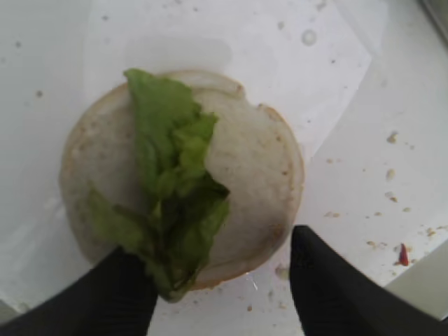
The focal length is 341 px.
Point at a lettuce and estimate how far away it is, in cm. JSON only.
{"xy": [171, 192], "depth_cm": 11.0}
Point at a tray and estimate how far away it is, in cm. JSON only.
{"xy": [335, 91], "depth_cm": 13.9}
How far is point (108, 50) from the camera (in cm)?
12.5
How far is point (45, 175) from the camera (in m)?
0.136
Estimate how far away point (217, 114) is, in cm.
12.5
